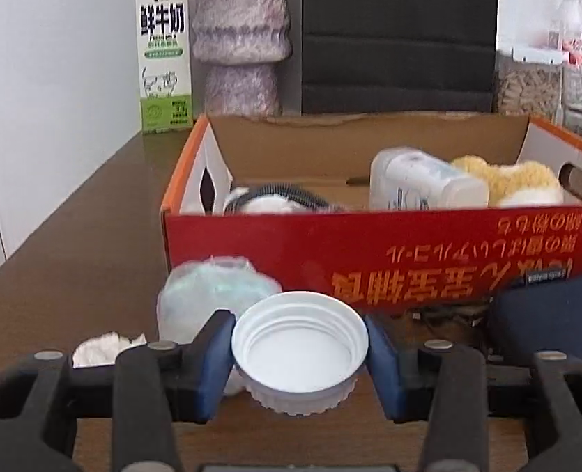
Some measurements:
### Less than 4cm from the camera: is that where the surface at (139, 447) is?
nope

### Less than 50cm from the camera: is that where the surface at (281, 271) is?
yep

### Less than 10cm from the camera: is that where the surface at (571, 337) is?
nope

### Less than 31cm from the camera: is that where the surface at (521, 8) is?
nope

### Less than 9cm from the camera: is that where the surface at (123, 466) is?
yep

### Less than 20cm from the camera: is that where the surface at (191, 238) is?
nope

